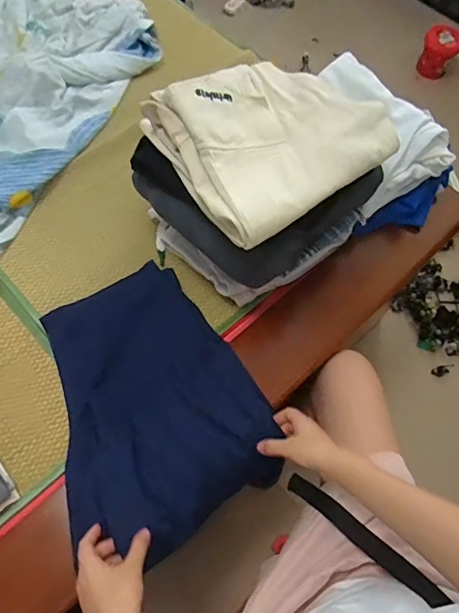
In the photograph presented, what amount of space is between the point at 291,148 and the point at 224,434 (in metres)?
0.391

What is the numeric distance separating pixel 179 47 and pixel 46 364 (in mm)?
746

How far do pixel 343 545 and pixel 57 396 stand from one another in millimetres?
442

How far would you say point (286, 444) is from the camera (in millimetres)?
570

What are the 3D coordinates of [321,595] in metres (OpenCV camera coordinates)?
(0.104, 0.323, 0.516)

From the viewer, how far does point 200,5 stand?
2203mm

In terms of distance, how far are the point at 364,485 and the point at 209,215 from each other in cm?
36.4

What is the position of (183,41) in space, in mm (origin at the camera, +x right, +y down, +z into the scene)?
(-102, -588, 1023)

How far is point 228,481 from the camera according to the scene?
60.6cm

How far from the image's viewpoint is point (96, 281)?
2.553 feet

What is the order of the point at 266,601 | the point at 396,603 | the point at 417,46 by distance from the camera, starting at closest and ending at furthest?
1. the point at 396,603
2. the point at 266,601
3. the point at 417,46

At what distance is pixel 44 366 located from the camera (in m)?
0.708

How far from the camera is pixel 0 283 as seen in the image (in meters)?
0.756

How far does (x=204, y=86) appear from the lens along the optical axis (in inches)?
23.57

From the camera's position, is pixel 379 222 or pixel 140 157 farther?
pixel 379 222

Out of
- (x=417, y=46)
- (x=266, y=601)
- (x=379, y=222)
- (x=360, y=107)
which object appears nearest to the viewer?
(x=266, y=601)

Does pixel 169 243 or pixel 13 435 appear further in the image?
pixel 169 243

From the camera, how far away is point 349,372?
2.232 ft

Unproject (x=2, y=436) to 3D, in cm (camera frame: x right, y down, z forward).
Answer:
(-32.4, 18.5, 65.7)

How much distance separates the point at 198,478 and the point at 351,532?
7.76 inches

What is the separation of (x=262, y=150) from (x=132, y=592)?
1.733ft

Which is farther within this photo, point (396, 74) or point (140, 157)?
point (396, 74)

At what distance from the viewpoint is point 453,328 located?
1199mm
